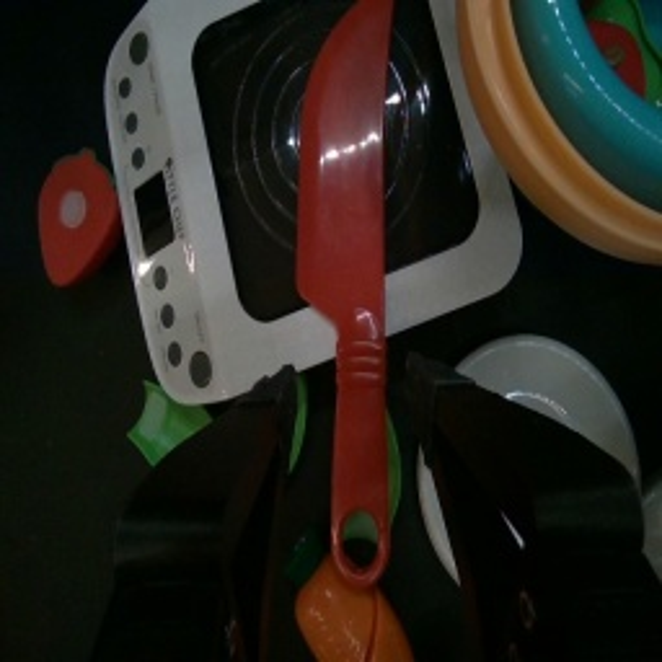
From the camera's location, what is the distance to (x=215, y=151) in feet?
0.673

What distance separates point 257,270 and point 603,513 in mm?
160

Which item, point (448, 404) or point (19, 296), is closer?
point (448, 404)

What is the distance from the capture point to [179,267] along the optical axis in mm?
204

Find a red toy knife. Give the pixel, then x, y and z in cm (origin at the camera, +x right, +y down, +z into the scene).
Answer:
(342, 195), at (0.5, -4.6, 18.2)

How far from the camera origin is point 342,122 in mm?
182

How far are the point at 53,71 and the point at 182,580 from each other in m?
0.263

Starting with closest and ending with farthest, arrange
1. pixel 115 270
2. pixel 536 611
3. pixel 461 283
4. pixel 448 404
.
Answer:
1. pixel 536 611
2. pixel 448 404
3. pixel 461 283
4. pixel 115 270

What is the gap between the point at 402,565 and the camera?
0.647ft

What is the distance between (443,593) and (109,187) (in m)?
0.231

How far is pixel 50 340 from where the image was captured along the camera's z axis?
8.96 inches

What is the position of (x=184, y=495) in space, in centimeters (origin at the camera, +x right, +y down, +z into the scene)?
(-2.7, 2.3, 7.6)

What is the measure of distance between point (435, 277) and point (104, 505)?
0.194m

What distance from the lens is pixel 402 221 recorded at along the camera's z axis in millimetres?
192

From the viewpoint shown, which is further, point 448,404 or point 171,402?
point 171,402

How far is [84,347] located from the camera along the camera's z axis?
225 millimetres

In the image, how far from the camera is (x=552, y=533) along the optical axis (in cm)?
7.2

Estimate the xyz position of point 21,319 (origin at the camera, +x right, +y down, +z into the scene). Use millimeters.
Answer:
(-177, -6, 230)
